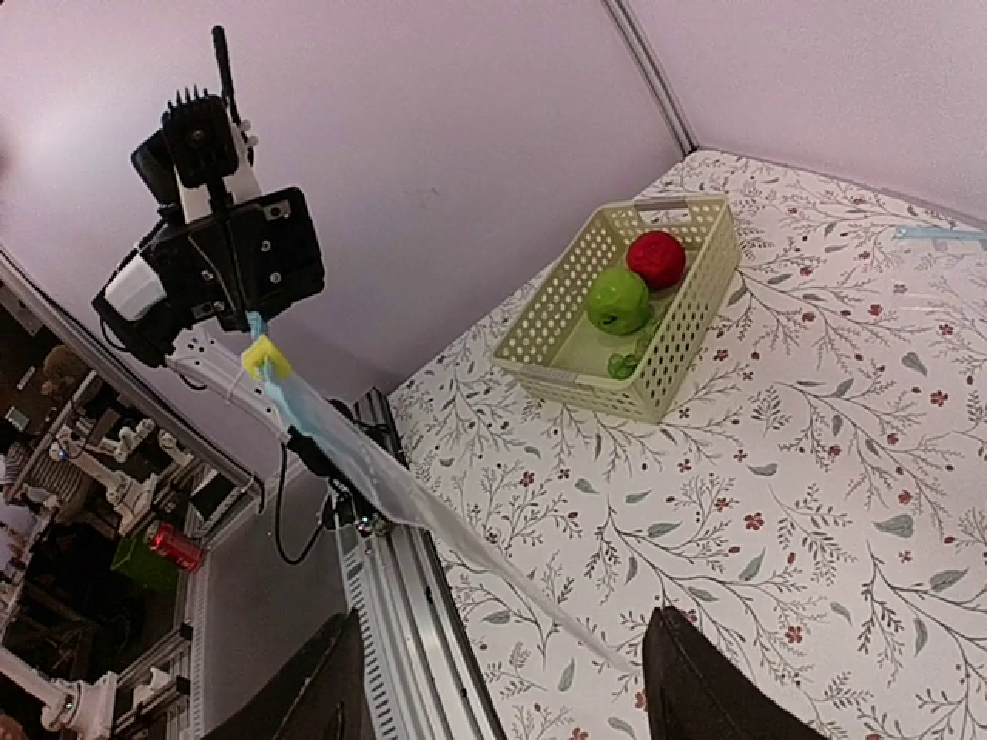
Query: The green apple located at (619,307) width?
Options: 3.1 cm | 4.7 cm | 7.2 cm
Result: 7.2 cm
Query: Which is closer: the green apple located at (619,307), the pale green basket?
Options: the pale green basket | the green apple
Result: the green apple
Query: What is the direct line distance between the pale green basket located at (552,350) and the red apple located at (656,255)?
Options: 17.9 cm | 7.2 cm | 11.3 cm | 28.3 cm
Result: 17.9 cm
